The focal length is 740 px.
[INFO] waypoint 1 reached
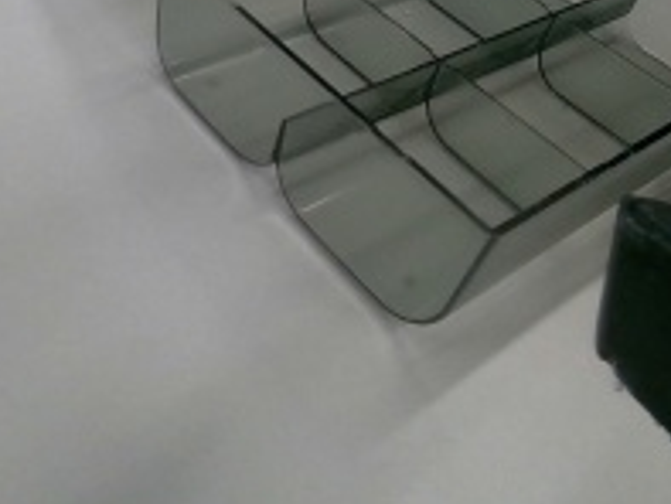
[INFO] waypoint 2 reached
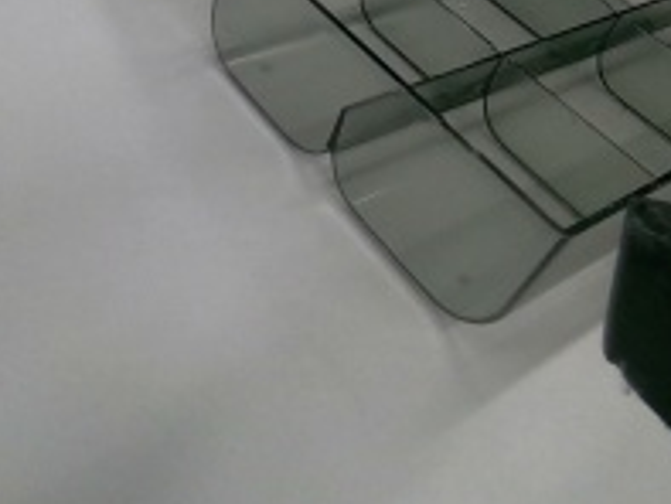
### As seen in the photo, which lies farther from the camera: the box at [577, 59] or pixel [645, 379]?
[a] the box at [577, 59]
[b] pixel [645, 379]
[a] the box at [577, 59]

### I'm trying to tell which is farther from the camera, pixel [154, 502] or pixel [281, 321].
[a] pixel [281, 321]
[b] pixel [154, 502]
[a] pixel [281, 321]

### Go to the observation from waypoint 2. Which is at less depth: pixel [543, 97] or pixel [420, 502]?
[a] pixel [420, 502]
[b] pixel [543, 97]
[a] pixel [420, 502]

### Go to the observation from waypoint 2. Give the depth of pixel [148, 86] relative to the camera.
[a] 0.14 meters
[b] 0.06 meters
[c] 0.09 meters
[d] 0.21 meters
[d] 0.21 meters

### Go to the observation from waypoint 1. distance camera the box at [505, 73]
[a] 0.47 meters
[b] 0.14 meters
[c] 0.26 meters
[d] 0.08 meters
[c] 0.26 meters

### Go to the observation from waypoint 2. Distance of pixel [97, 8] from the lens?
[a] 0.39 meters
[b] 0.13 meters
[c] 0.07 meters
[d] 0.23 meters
[d] 0.23 meters

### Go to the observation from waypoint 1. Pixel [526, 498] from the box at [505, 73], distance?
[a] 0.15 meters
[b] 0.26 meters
[a] 0.15 meters

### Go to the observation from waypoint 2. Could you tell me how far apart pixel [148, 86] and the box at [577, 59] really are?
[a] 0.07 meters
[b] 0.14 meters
[b] 0.14 meters

